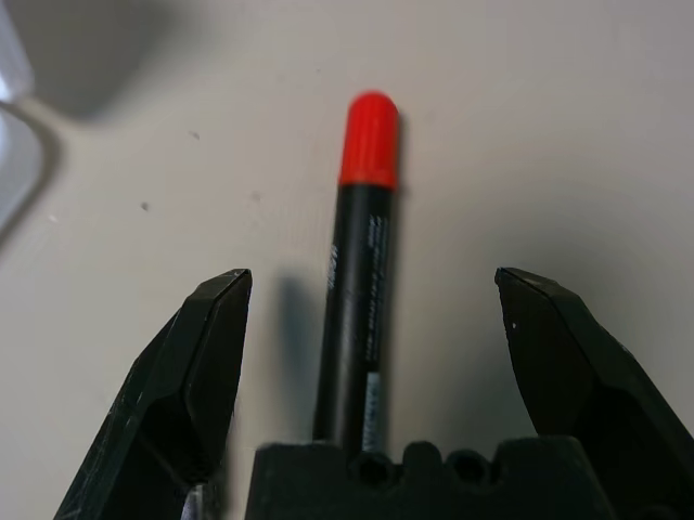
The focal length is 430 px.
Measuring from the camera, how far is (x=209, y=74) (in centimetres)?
14.8

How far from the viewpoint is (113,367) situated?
135mm

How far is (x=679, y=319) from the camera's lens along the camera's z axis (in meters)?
0.12

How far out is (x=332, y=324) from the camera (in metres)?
0.12

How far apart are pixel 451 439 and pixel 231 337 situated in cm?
7.1

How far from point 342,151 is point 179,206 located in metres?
0.06

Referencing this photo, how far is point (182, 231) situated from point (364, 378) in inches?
2.97

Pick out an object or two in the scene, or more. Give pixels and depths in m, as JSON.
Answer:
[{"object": "red cap", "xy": [370, 143], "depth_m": 0.127}]

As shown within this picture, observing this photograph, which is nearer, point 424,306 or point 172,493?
point 172,493

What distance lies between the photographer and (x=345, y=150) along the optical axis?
131 mm

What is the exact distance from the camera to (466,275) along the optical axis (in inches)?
5.15

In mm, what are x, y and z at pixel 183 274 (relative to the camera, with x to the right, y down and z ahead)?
(-51, 5, 138)

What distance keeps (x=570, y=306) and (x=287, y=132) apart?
0.326 ft

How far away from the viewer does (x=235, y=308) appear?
105 mm

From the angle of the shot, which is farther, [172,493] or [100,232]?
[100,232]

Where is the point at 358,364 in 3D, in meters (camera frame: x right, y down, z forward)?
(0.005, 0.029, 0.117)

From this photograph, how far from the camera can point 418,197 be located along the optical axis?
0.14 m

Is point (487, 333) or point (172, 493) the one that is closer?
point (172, 493)
